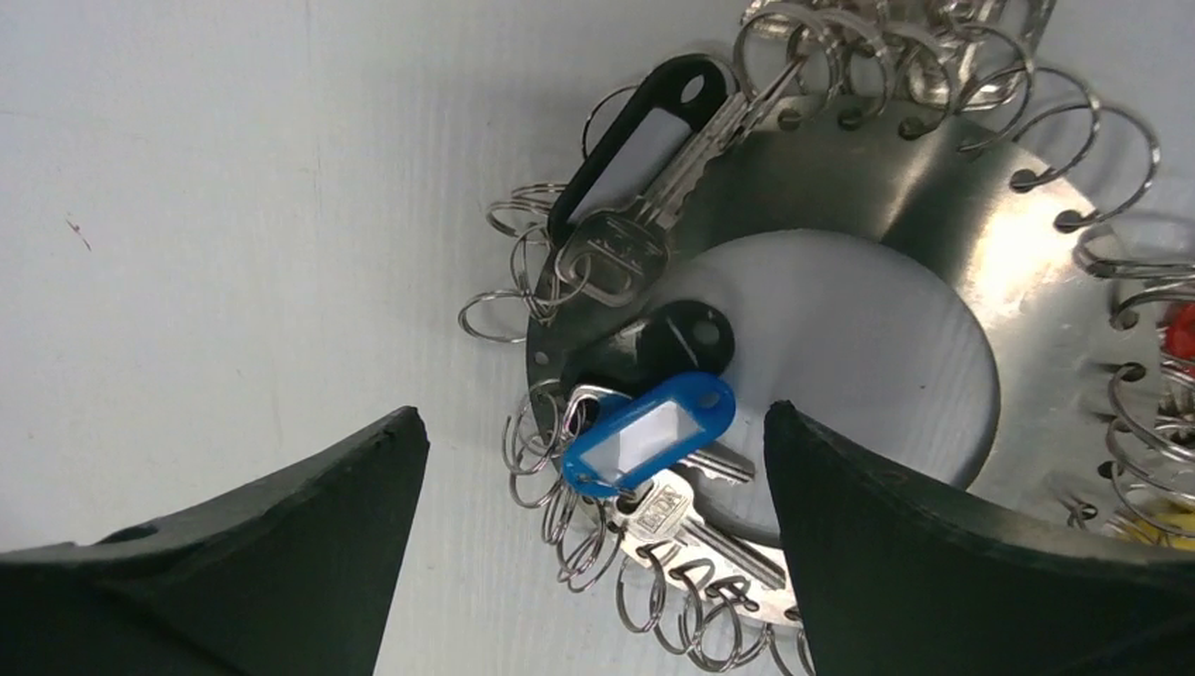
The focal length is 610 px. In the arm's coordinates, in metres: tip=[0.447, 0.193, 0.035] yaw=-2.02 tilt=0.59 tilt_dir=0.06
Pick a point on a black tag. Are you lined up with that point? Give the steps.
Black tag: pixel (640, 127)
Spot straight below the gripper: (602, 403)
Offset right in the image ≈ 0.010 m
Offset up in the image ≈ 0.067 m
Image right, in the arm's axes = (cos(yaw), sin(yaw)) = (cos(-2.02), sin(-2.02)) = (-0.434, -0.901)
Image up, in the arm's axes = (-sin(yaw), cos(yaw)) = (0.901, -0.434)
Move = offset right · image right + offset up · image up = 0.010 · (-0.434, -0.901) + 0.067 · (0.901, -0.434) = (0.056, -0.038) m
New position = tip + move = (0.447, 0.193) + (0.056, -0.038) = (0.503, 0.155) m
Length of the move = √(0.056² + (-0.038)²) = 0.068 m
Lined up (within 0.02 m)? 0.068 ≥ 0.02, so no
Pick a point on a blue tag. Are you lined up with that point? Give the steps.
Blue tag: pixel (650, 430)
Spot straight below the gripper: (602, 403)
Offset right in the image ≈ 0.013 m
Offset up in the image ≈ -0.004 m
Image right, in the arm's axes = (cos(yaw), sin(yaw)) = (cos(-2.02), sin(-2.02)) = (-0.434, -0.901)
Image up, in the arm's axes = (-sin(yaw), cos(yaw)) = (0.901, -0.434)
Move = offset right · image right + offset up · image up = 0.013 · (-0.434, -0.901) + (-0.004) · (0.901, -0.434) = (-0.009, -0.010) m
New position = tip + move = (0.447, 0.193) + (-0.009, -0.010) = (0.438, 0.183) m
Length of the move = √((-0.009)² + (-0.010)²) = 0.013 m
Lined up (within 0.02 m)? 0.013 < 0.02, so yes
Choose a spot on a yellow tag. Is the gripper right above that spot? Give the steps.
Yellow tag: pixel (1157, 523)
Spot straight below the gripper: (602, 403)
Offset right in the image ≈ 0.125 m
Offset up in the image ≈ -0.015 m
Image right, in the arm's axes = (cos(yaw), sin(yaw)) = (cos(-2.02), sin(-2.02)) = (-0.434, -0.901)
Image up, in the arm's axes = (-sin(yaw), cos(yaw)) = (0.901, -0.434)
Move = offset right · image right + offset up · image up = 0.125 · (-0.434, -0.901) + (-0.015) · (0.901, -0.434) = (-0.068, -0.106) m
New position = tip + move = (0.447, 0.193) + (-0.068, -0.106) = (0.379, 0.087) m
Length of the move = √((-0.068)² + (-0.106)²) = 0.126 m
Lined up (within 0.02 m)? 0.126 ≥ 0.02, so no
